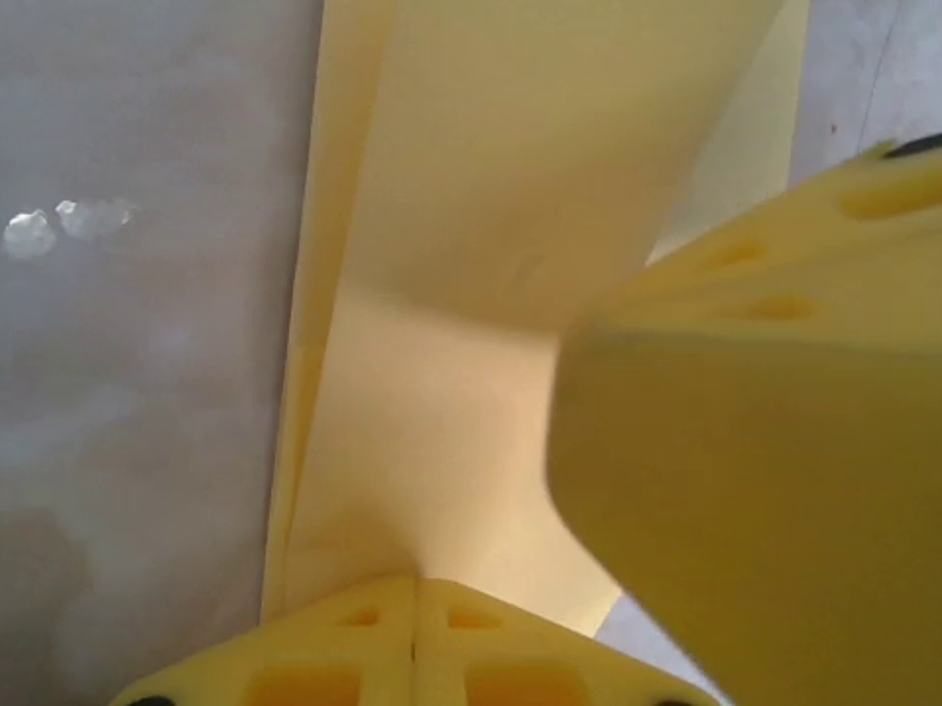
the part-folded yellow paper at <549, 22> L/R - Right.
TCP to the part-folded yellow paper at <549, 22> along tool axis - 0.023 m.
